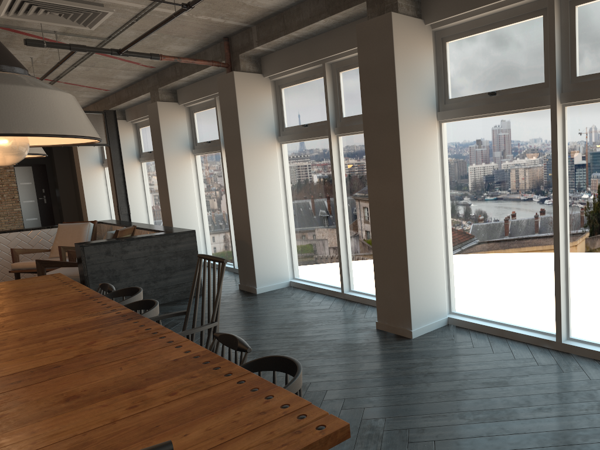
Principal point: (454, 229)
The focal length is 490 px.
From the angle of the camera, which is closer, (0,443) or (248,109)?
(0,443)

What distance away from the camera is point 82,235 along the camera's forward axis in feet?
23.7

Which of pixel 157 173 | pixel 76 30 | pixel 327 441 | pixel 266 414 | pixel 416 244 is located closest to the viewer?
pixel 327 441

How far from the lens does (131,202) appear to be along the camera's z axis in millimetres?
9796

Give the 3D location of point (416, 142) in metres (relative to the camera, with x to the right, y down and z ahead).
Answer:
(-0.32, -0.74, 4.10)

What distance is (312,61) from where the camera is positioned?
17.2 feet

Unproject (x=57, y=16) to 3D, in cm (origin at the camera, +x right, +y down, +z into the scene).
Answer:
(-298, -160, 365)

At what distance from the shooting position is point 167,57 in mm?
5295

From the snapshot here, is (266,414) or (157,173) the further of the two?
(157,173)

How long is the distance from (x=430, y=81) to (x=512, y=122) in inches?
33.8

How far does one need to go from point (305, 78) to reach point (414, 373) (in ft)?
12.6

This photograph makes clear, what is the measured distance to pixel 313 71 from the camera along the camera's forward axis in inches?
218

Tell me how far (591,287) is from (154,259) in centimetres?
499

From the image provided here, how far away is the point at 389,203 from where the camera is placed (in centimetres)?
414

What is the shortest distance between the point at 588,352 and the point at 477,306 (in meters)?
1.13

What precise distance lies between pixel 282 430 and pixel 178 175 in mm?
7819

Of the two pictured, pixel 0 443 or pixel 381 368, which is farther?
pixel 381 368

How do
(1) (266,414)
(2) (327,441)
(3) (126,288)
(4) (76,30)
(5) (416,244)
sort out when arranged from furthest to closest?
(4) (76,30) > (5) (416,244) > (3) (126,288) > (1) (266,414) > (2) (327,441)

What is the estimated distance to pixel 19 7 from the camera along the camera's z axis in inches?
142

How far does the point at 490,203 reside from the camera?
4112 millimetres

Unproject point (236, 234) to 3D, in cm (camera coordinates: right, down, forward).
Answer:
(-278, 6, 620)

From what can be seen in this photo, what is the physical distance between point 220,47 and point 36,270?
3992mm

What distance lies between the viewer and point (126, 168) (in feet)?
31.8
